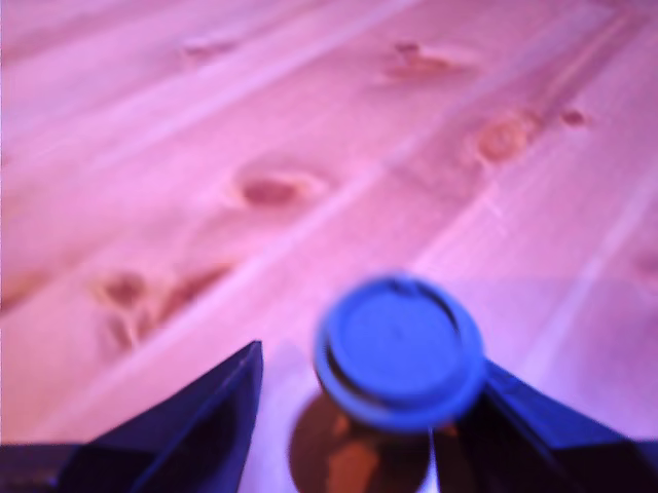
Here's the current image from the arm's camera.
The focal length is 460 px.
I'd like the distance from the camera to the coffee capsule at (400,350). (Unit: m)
approx. 0.094 meters
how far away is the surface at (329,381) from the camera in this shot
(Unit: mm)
approx. 94 millimeters
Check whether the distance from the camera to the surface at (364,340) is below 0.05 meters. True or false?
false
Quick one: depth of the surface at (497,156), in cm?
approx. 20.7 centimeters
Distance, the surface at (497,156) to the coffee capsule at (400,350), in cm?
approx. 14.2 centimeters
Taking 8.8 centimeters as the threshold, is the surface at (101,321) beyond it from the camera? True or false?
true
